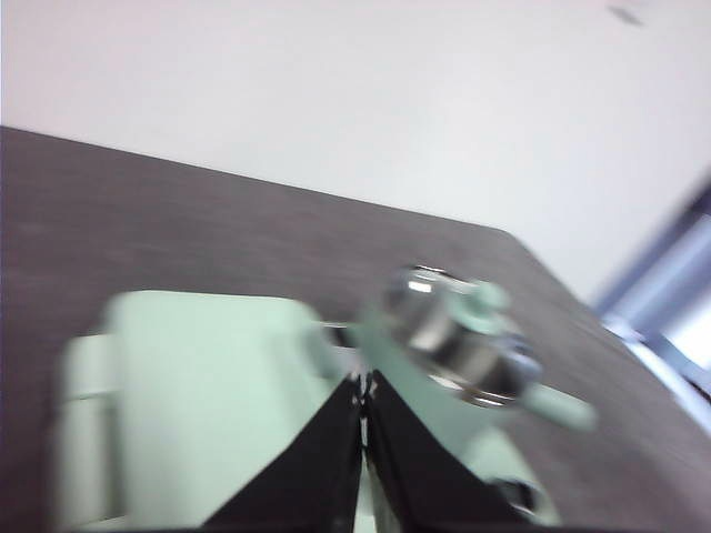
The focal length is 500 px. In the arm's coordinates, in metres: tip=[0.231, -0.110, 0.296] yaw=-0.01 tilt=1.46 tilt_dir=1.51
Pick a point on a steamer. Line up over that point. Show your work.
Steamer: pixel (467, 339)
Where the gripper would land: below the picture
Gap right in the picture ≈ 0.137 m
Gap up in the picture ≈ 0.236 m
Picture right, in the arm's axes = (cos(yaw), sin(yaw)) = (cos(-0.01), sin(-0.01)) = (1.000, -0.010)
Picture up, in the arm's axes = (-sin(yaw), cos(yaw)) = (0.010, 1.000)
Move = gap right × picture right + gap up × picture up = 0.137 × (1.000, -0.010) + 0.236 × (0.010, 1.000) = (0.139, 0.235) m
Target = tip + move = (0.231, -0.110) + (0.139, 0.235) = (0.370, 0.125) m
Length of the move = √(0.139² + 0.235²) = 0.273 m
Already lined up (within 0.02 m)? 0.273 ≥ 0.02, so no
